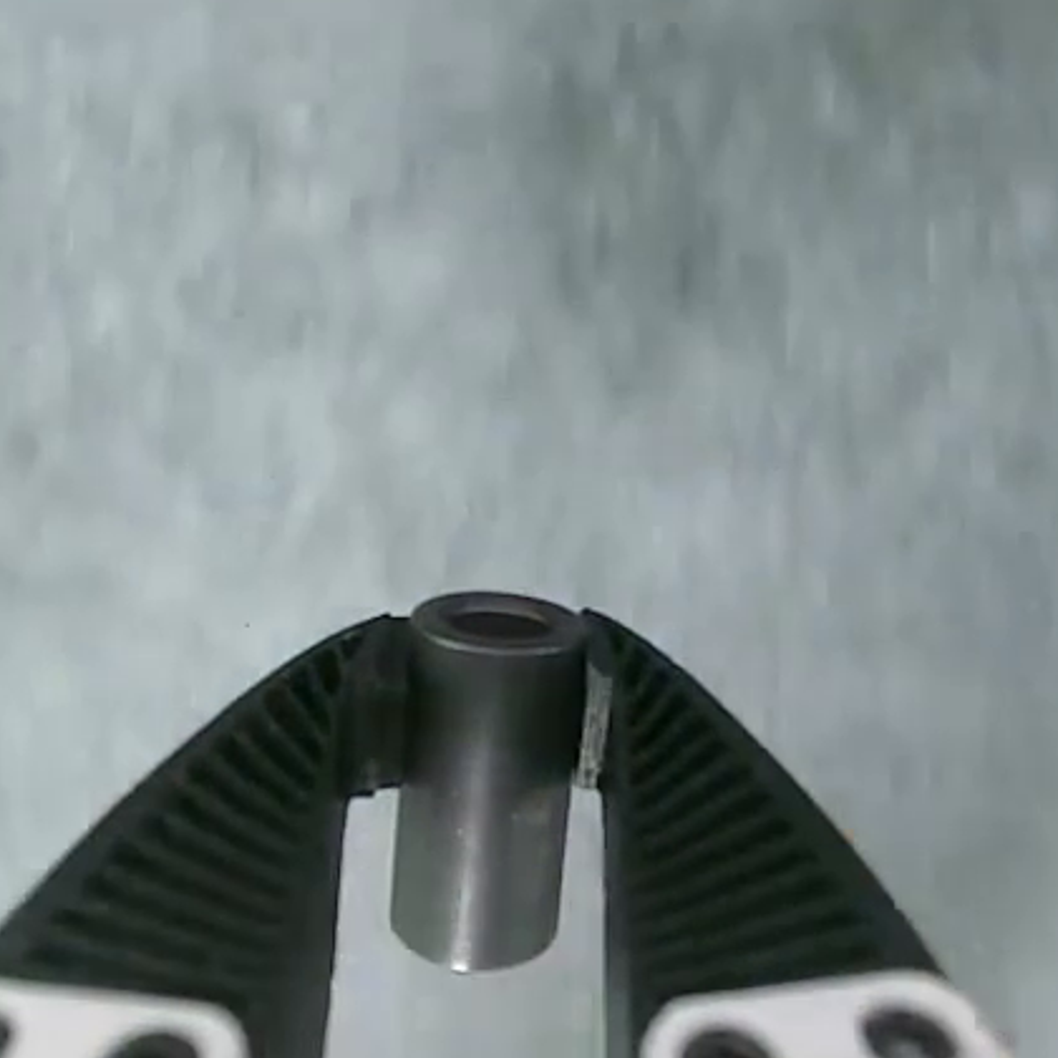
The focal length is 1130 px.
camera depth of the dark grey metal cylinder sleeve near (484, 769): 4.6 in
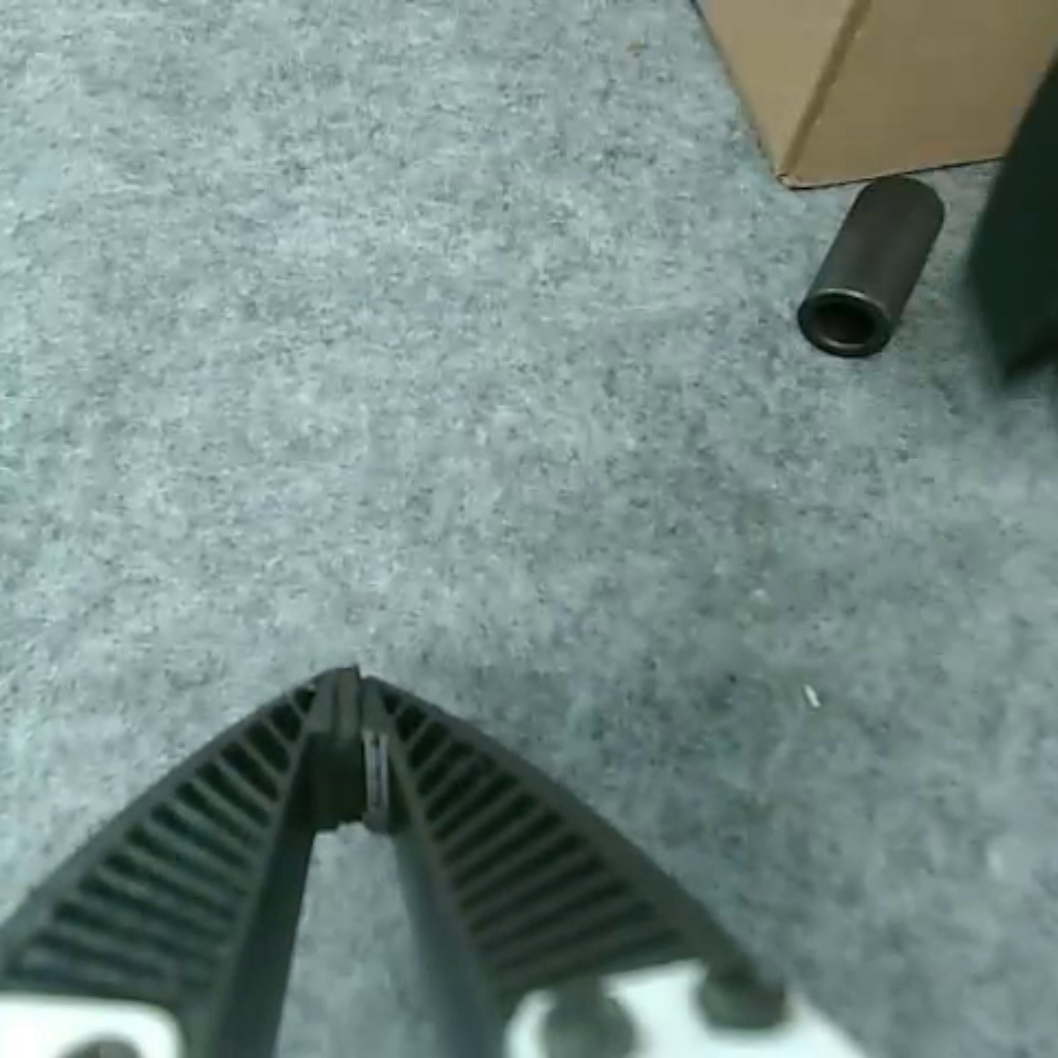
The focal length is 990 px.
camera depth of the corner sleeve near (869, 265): 7.6 in
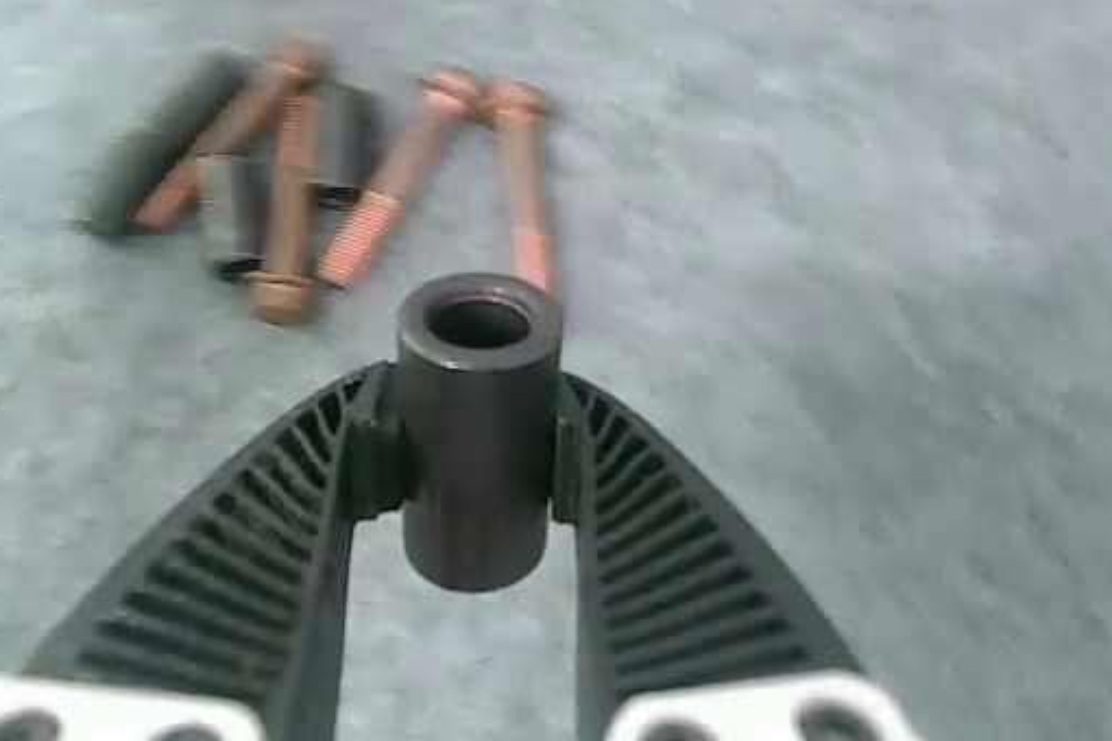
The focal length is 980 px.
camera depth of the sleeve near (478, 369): 4.4 in
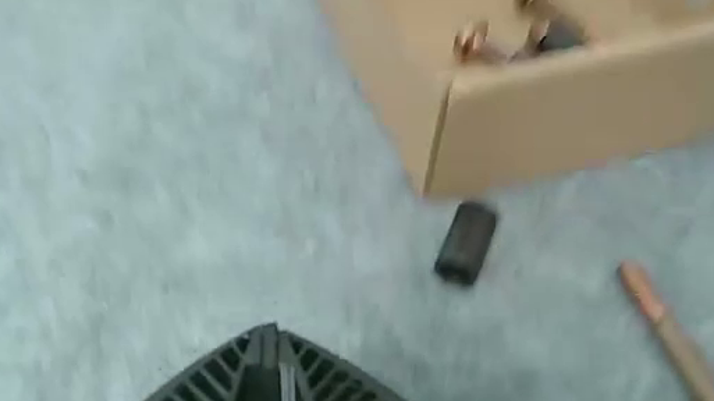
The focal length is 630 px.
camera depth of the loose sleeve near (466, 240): 10.1 in
